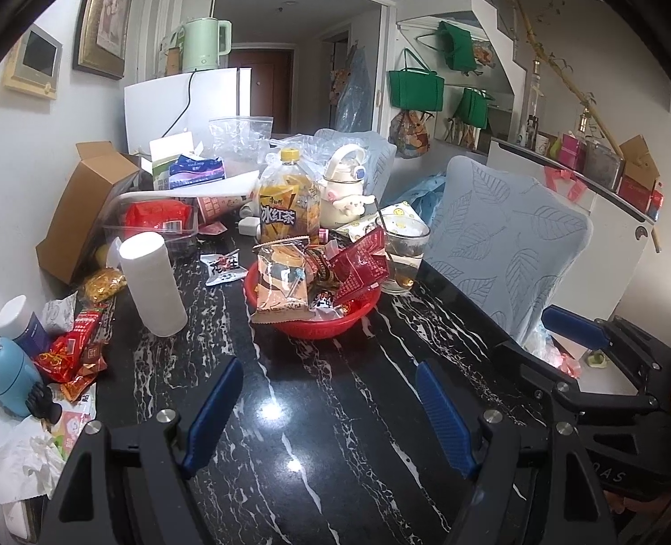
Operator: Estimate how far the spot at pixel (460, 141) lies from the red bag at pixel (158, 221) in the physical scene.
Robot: 2558mm
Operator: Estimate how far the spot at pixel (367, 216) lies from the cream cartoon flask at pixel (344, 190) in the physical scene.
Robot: 84mm
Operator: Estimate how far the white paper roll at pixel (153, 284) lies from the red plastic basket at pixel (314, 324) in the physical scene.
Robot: 205mm
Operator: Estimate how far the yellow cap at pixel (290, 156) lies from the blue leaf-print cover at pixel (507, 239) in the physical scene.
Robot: 543mm
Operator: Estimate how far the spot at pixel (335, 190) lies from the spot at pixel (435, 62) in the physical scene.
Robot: 2139mm
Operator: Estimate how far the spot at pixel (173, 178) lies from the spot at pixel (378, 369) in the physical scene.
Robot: 616mm
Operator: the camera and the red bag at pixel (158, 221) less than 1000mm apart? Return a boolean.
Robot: true
